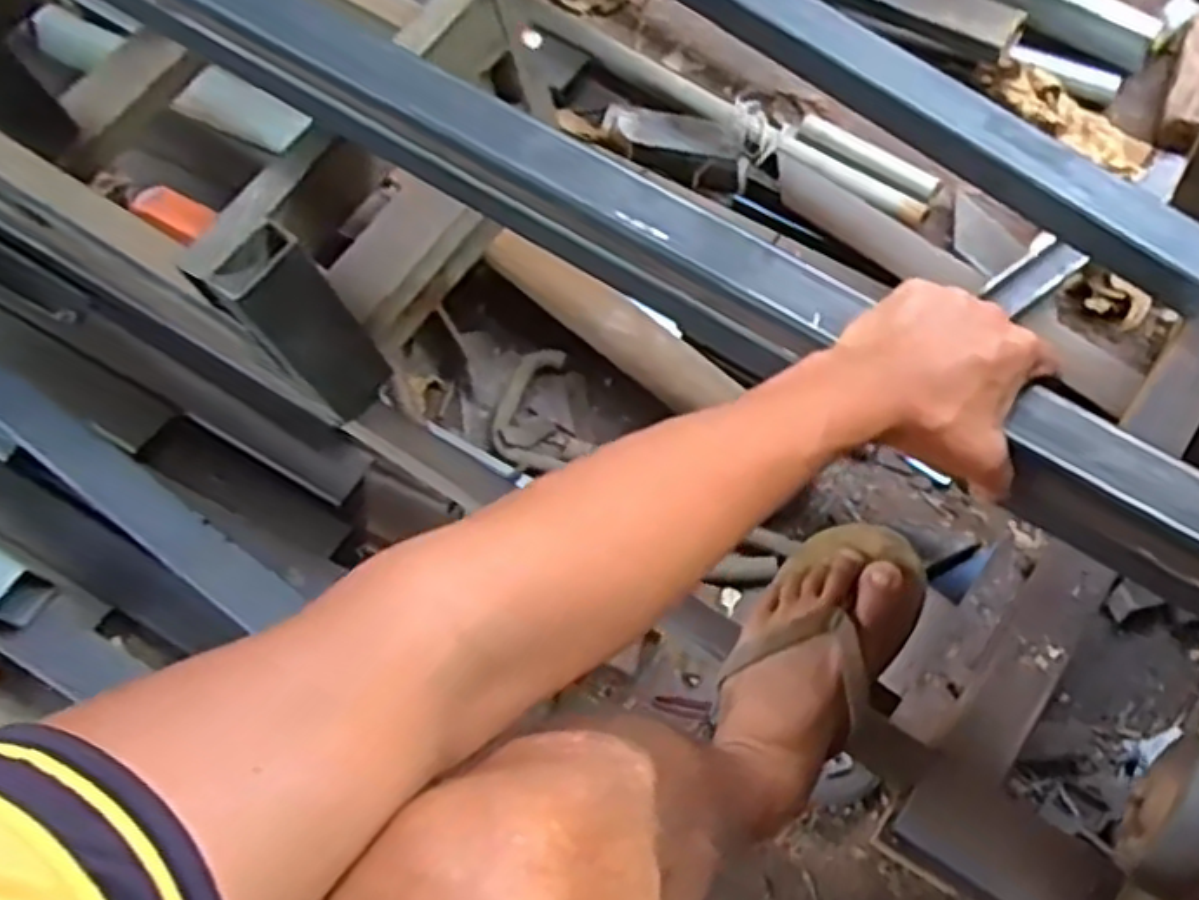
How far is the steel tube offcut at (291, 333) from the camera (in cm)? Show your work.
Edges: (232, 252), (378, 399)
Actual span: about 16.0 cm
Span in the image = sqrt((378 - 232)^2 + (399 - 252)^2) = 207 px
Focal length: about 1010 px
Depth = focal length * actual span / span in the image = 1010 * 16.0 / 207 = 78.1 cm
